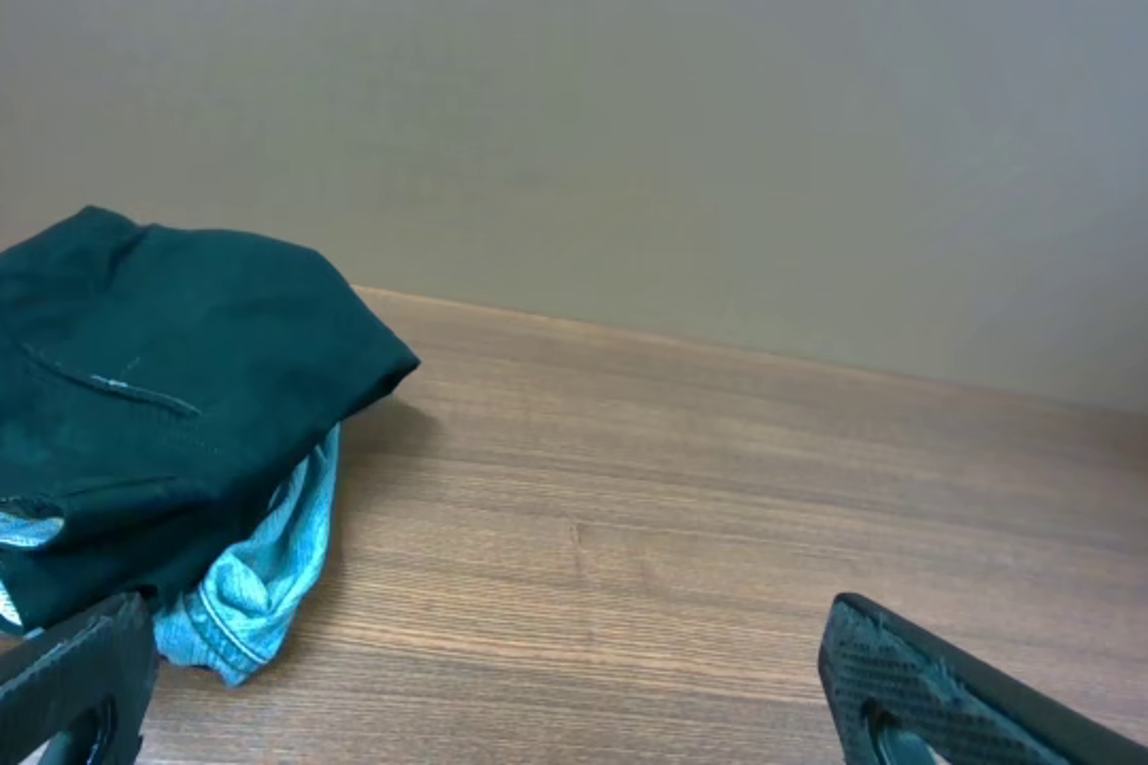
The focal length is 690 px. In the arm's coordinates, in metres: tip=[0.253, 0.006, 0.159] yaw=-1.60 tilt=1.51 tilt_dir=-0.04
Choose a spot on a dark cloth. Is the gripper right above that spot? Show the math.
Dark cloth: pixel (103, 392)
Going straight down, the gripper lands: below the image
Gap right in the image ≈ -0.166 m
Gap up in the image ≈ 0.212 m
Image right, in the arm's axes = (cos(yaw), sin(yaw)) = (cos(-1.60), sin(-1.60)) = (-0.029, -1.000)
Image up, in the arm's axes = (-sin(yaw), cos(yaw)) = (1.000, -0.029)
Move = gap right · image right + gap up · image up = -0.166 · (-0.029, -1.000) + 0.212 · (1.000, -0.029) = (0.217, 0.160) m
Target = tip + move = (0.253, 0.006) + (0.217, 0.160) = (0.470, 0.166) m
Length of the move = √(0.217² + 0.160²) = 0.270 m
Lined up (within 0.02 m)? 0.270 ≥ 0.02, so no
